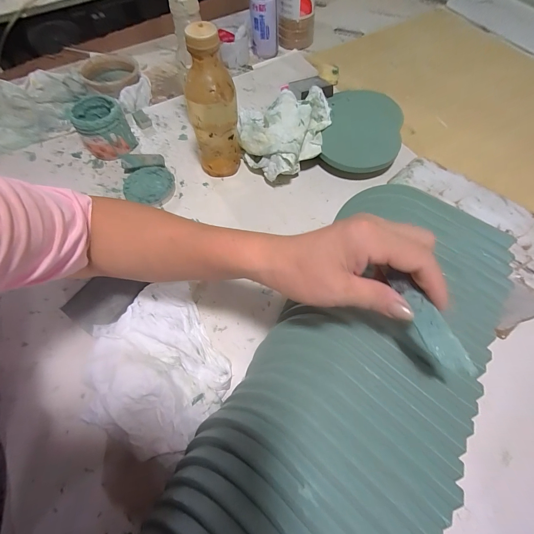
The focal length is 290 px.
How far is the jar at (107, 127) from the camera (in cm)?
52.8
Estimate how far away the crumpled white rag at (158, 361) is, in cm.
34.0
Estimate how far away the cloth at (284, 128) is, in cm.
50.1
